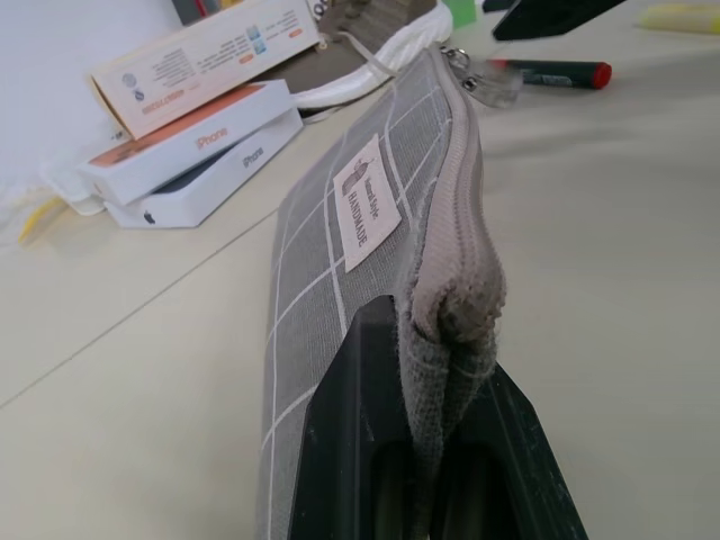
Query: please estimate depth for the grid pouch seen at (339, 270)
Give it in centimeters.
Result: 13.4 cm.
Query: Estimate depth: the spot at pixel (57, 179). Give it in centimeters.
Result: 42.0 cm.
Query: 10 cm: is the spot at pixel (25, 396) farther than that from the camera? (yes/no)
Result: Yes.
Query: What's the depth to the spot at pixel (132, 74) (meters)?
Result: 0.366 m.
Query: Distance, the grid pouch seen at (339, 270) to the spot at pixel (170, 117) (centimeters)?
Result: 33.2 cm.
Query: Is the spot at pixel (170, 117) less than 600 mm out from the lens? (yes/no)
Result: Yes.
